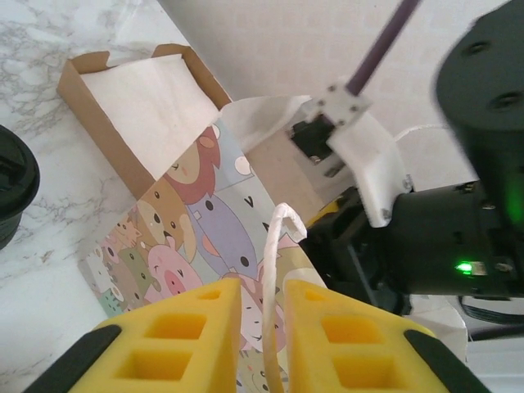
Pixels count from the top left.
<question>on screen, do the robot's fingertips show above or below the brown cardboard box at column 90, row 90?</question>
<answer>below</answer>
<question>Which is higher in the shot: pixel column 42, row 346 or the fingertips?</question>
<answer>the fingertips</answer>
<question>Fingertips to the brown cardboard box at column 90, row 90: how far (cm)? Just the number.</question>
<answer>39.3</answer>
